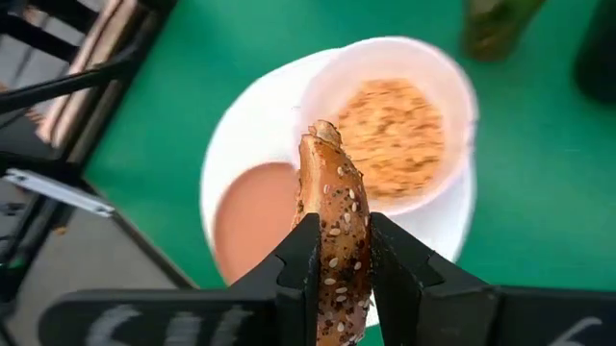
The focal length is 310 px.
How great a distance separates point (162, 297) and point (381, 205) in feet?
0.997

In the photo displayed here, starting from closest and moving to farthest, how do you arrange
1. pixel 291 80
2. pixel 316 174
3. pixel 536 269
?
1. pixel 316 174
2. pixel 536 269
3. pixel 291 80

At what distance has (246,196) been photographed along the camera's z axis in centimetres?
45.9

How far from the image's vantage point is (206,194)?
50.2cm

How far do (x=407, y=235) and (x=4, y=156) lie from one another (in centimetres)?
67.2

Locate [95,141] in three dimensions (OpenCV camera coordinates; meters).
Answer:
(-0.452, -0.069, 0.654)

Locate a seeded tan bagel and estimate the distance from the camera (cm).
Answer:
(331, 192), 10.6 cm

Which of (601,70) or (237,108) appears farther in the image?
(237,108)

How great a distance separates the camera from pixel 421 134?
34.3 centimetres

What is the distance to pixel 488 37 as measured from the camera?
327mm

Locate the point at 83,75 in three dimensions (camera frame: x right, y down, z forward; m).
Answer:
(-0.399, -0.175, 0.544)

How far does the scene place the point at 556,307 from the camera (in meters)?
0.034

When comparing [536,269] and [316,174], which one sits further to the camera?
[536,269]

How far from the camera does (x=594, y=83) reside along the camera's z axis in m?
0.337

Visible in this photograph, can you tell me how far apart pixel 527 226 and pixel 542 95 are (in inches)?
6.02

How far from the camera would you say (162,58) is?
0.636 metres

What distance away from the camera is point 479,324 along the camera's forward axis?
4.5 centimetres

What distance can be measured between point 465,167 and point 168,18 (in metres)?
0.635
